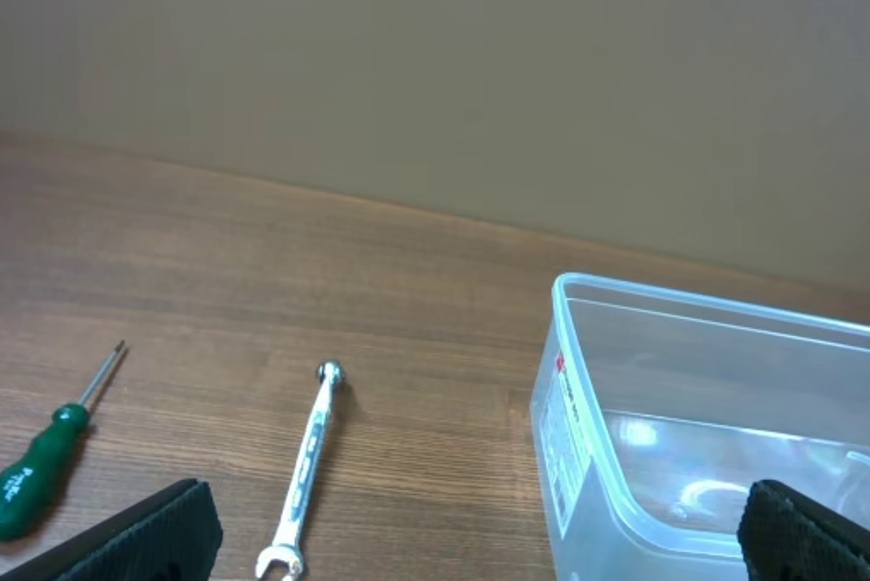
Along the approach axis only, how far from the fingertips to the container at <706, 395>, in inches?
9.7 inches
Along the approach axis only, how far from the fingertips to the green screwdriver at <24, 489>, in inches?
4.3 inches
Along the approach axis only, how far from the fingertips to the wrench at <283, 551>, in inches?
4.1 inches
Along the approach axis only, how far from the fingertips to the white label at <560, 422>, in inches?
6.0 inches
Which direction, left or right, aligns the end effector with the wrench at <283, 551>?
left
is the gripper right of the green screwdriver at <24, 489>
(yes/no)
yes
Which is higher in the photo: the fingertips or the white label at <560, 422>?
the white label at <560, 422>
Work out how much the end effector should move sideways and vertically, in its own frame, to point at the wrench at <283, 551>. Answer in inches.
left by 3.5 inches and down by 5.2 inches
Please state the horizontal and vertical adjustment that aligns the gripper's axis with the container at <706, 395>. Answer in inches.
right by 6.0 inches and down by 5.8 inches
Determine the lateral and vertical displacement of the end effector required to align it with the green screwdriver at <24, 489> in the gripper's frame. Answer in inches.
left by 7.9 inches and down by 4.1 inches
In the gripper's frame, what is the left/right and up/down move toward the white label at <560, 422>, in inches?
right by 1.5 inches and down by 3.9 inches
